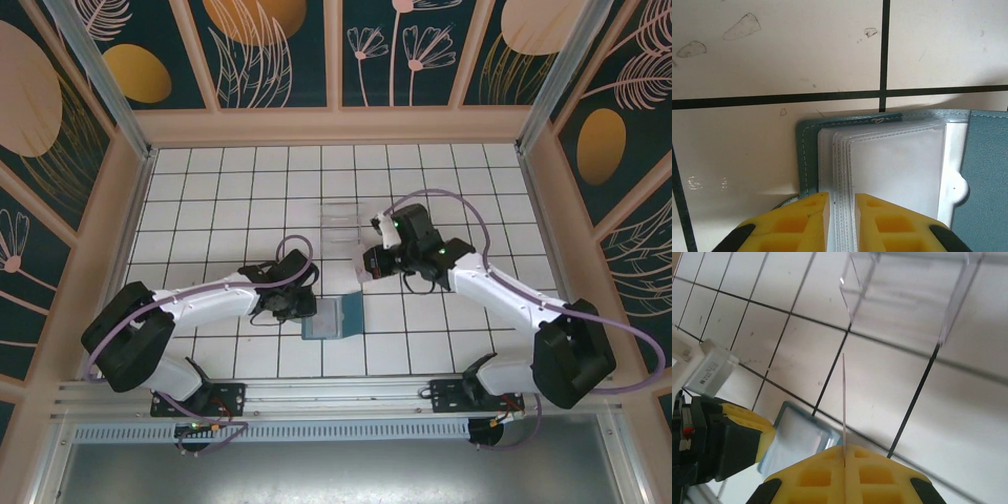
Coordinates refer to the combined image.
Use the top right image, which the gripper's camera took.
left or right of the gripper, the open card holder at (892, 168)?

right

